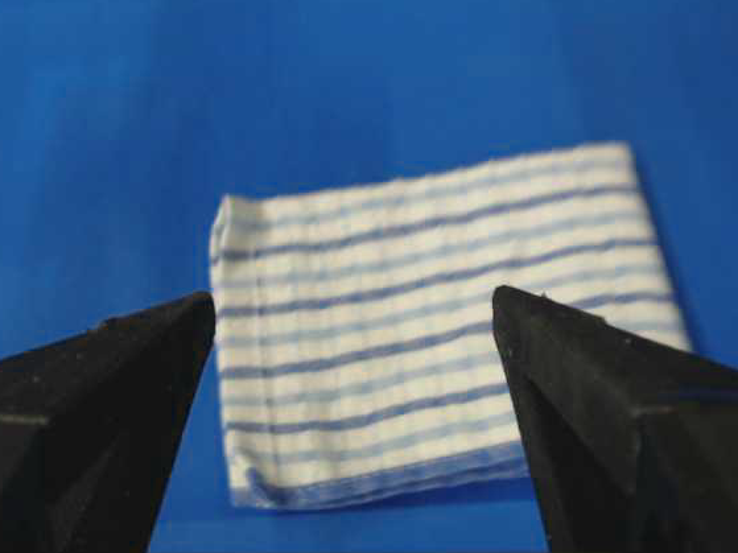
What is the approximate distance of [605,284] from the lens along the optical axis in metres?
0.33

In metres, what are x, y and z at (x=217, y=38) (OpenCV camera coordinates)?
(-0.078, -0.122, 0.438)

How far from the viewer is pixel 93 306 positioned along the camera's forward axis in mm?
358

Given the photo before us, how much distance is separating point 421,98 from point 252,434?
0.592 feet

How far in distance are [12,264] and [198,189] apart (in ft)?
0.29

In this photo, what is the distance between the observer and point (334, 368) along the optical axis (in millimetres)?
329

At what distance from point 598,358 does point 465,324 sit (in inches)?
8.93

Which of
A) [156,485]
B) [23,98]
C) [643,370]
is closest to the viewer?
[643,370]

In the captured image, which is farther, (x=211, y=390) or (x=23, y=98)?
(x=23, y=98)

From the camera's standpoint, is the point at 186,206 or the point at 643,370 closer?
the point at 643,370

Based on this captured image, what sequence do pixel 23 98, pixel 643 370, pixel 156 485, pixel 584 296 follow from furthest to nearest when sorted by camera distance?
pixel 23 98 > pixel 584 296 > pixel 156 485 > pixel 643 370

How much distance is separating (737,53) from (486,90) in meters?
0.12

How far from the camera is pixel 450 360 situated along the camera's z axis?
0.33 m

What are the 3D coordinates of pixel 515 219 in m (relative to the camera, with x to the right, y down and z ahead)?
(0.060, -0.023, 0.354)

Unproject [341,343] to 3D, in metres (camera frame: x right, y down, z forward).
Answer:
(-0.011, 0.026, 0.334)

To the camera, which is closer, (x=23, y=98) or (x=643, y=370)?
(x=643, y=370)

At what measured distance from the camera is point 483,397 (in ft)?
1.04

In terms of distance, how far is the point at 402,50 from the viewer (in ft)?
1.38

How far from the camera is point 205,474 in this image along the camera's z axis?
1.038 feet

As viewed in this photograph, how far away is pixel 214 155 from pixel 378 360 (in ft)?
0.44

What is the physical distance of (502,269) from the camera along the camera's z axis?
344mm

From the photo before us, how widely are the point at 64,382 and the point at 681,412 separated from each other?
0.07 metres

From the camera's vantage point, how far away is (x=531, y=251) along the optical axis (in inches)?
13.63
